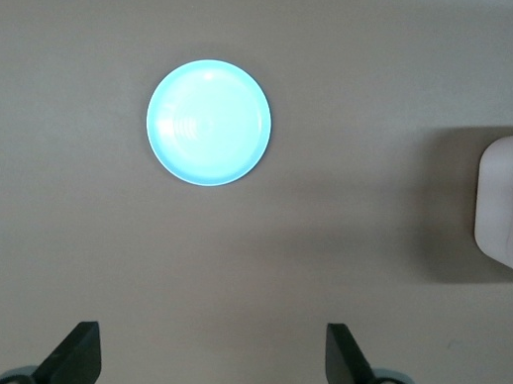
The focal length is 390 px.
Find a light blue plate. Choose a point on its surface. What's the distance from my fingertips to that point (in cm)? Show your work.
Where the fingertips would meet: at (212, 345), depth ≈ 16.4 cm
Light blue plate: at (208, 122), depth ≈ 58.5 cm
Ahead = object depth − fingertip depth = 58.5 − 16.4 = 42.1 cm
Right of the fingertips ≈ -3.3 cm
Down from the fingertips ≈ -18.1 cm
Total distance = √(ahead² + right² + down²) = √(42.1² + (-3.3)² + (-18.1)²) = 45.9 cm
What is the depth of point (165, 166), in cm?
58.1
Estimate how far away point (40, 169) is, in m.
0.59
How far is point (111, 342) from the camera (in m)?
0.63
